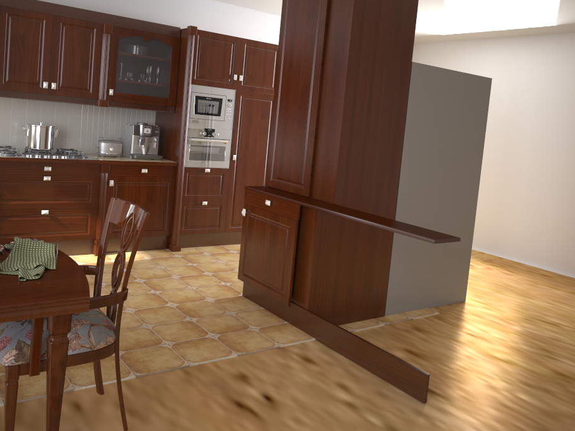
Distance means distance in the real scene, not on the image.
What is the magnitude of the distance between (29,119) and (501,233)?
4968mm

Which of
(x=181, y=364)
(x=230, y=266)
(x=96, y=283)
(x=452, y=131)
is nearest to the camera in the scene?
(x=96, y=283)

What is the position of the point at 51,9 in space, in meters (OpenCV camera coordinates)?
(-1.87, -1.63, 4.30)

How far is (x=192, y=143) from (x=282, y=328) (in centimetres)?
225

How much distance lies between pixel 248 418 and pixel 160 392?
1.47 ft

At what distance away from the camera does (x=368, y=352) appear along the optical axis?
304 cm

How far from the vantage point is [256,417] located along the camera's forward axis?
98.5 inches

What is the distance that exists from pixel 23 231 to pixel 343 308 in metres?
2.59

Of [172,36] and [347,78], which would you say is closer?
[347,78]

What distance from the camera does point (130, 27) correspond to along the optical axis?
15.4 feet

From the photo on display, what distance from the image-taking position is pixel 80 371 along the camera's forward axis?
275cm

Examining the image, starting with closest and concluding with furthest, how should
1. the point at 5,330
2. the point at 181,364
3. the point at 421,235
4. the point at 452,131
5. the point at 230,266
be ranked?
the point at 5,330 → the point at 421,235 → the point at 181,364 → the point at 452,131 → the point at 230,266

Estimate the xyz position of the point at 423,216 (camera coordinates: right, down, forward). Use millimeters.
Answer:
(970, 3, 3961)

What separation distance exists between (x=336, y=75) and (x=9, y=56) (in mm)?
2588

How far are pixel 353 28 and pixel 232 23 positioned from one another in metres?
2.80

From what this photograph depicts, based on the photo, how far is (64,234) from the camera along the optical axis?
460 centimetres

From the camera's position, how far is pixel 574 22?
498 cm

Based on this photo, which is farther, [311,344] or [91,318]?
[311,344]

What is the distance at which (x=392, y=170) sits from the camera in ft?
12.1

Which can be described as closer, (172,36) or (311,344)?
(311,344)

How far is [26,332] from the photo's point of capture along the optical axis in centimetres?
173

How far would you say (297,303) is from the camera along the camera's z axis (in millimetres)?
3553

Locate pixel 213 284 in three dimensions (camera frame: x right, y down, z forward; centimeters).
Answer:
(-56, 52, 426)
